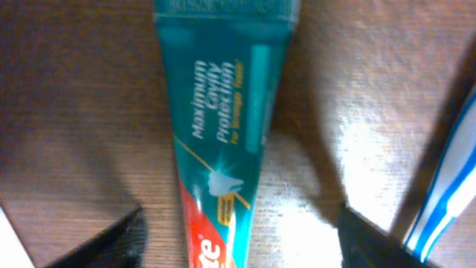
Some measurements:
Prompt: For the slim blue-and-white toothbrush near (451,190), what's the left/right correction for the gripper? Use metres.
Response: My estimate is 0.072 m to the right.

